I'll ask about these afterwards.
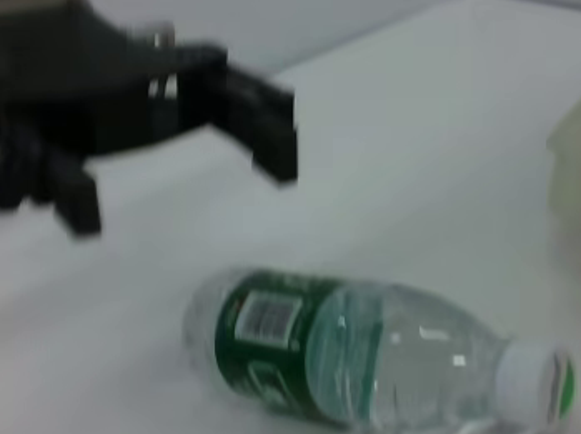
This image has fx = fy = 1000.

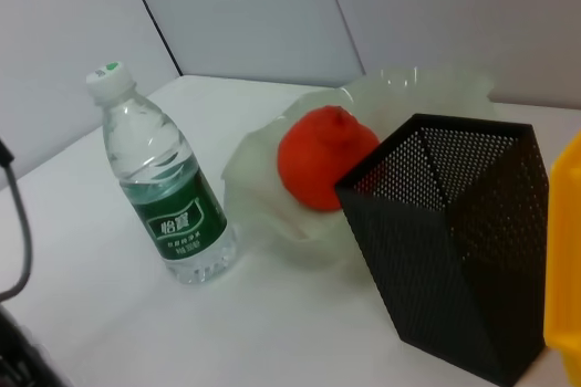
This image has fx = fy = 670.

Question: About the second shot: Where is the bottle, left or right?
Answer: left

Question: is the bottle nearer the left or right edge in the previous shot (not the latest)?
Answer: right

